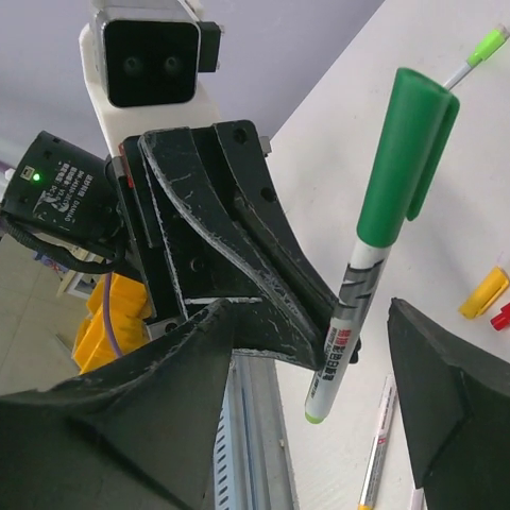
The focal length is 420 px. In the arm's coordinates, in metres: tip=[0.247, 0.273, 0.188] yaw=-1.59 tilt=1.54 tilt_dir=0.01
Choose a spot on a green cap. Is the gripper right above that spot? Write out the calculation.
Green cap: pixel (423, 108)
Going straight down, the gripper lands at: (311, 307)
Gap right in the image ~ 0.075 m
Gap up in the image ~ 0.002 m
Image right, in the arm's axes = (cos(yaw), sin(yaw)) = (cos(-1.59), sin(-1.59)) = (-0.019, -1.000)
Image up, in the arm's axes = (-sin(yaw), cos(yaw)) = (1.000, -0.019)
Move = gap right * image right + gap up * image up = 0.075 * (-0.019, -1.000) + 0.002 * (1.000, -0.019) = (0.001, -0.075) m
Goal = tip + move = (0.247, 0.273) + (0.001, -0.075) = (0.248, 0.198) m
Length of the move = sqrt(0.001**2 + (-0.075)**2) = 0.075 m
Lined up (within 0.02 m)? 0.075 >= 0.02, so no
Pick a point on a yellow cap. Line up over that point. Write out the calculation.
Yellow cap: pixel (496, 282)
Going straight down, the gripper lands at: (311, 307)
Gap right in the image ~ 0.009 m
Gap up in the image ~ 0.081 m
Image right, in the arm's axes = (cos(yaw), sin(yaw)) = (cos(-1.59), sin(-1.59)) = (-0.019, -1.000)
Image up, in the arm's axes = (-sin(yaw), cos(yaw)) = (1.000, -0.019)
Move = gap right * image right + gap up * image up = 0.009 * (-0.019, -1.000) + 0.081 * (1.000, -0.019) = (0.081, -0.011) m
Goal = tip + move = (0.247, 0.273) + (0.081, -0.011) = (0.328, 0.262) m
Length of the move = sqrt(0.081**2 + (-0.011)**2) = 0.082 m
Lined up to begin with (within 0.02 m)? 0.082 >= 0.02, so no
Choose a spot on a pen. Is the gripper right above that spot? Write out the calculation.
Pen: pixel (369, 494)
Going straight down, the gripper lands at: (311, 307)
Gap right in the image ~ -0.124 m (measured parallel to the ground, though from here the point appears right of the landing spot)
Gap up in the image ~ -0.033 m
Image right, in the arm's axes = (cos(yaw), sin(yaw)) = (cos(-1.59), sin(-1.59)) = (-0.019, -1.000)
Image up, in the arm's axes = (-sin(yaw), cos(yaw)) = (1.000, -0.019)
Move = gap right * image right + gap up * image up = -0.124 * (-0.019, -1.000) + (-0.033) * (1.000, -0.019) = (-0.031, 0.125) m
Goal = tip + move = (0.247, 0.273) + (-0.031, 0.125) = (0.216, 0.398) m
Length of the move = sqrt((-0.031)**2 + 0.125**2) = 0.129 m
Lined up (within 0.02 m)? 0.129 >= 0.02, so no
